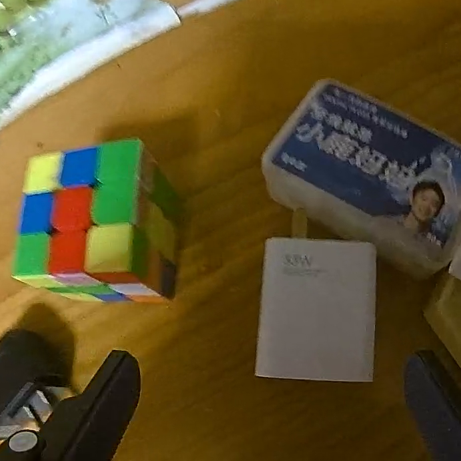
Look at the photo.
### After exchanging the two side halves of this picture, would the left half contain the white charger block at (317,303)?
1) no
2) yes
2

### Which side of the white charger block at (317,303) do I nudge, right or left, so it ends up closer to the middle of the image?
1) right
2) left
1

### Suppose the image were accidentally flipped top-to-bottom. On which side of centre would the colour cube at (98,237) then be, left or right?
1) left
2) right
1

